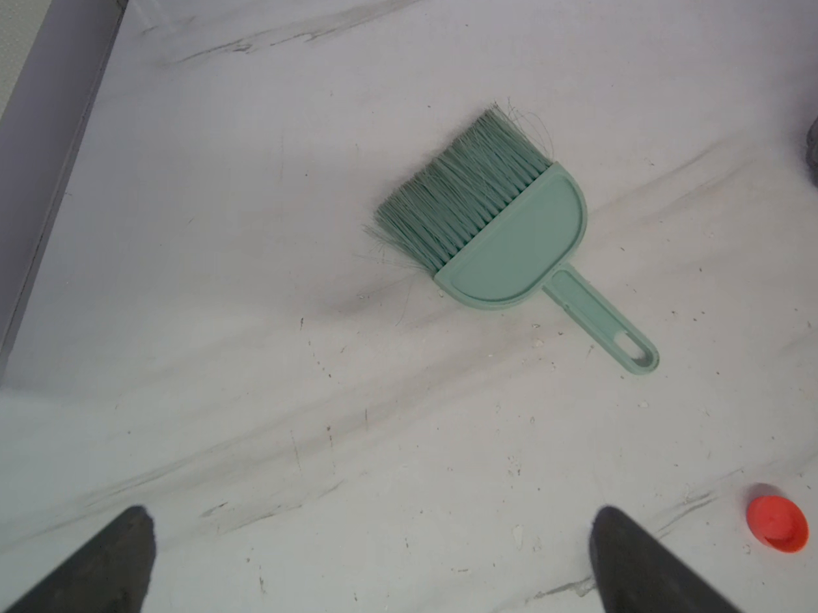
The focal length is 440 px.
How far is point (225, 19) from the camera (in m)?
0.388
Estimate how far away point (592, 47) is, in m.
0.353
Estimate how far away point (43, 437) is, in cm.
28.6
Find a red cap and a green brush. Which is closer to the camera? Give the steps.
Red cap: at (775, 518), depth ≈ 24.5 cm
Green brush: at (489, 215), depth ≈ 30.5 cm
Comparison: 24.5 < 30.5
Answer: red cap
